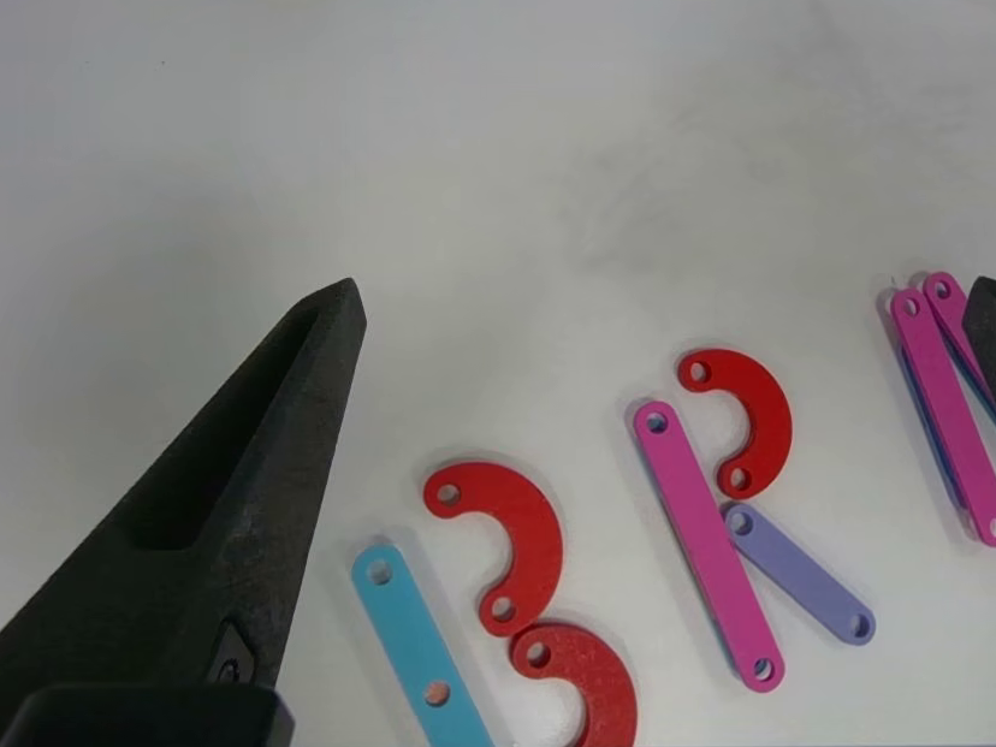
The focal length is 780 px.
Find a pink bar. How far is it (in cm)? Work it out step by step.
Position in the image: (697, 522)
Opposite edges: (646, 404), (769, 689)
Apparent size = sqrt((769 - 646)^2 + (689 - 404)^2) = 310 px
Physical size ≈ 13.0 cm
Depth = focal length * physical size / apparent size = 780 * 13.0 / 310 = 32.7 cm
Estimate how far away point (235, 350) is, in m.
0.310
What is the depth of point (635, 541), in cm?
33.3
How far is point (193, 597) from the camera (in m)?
0.072
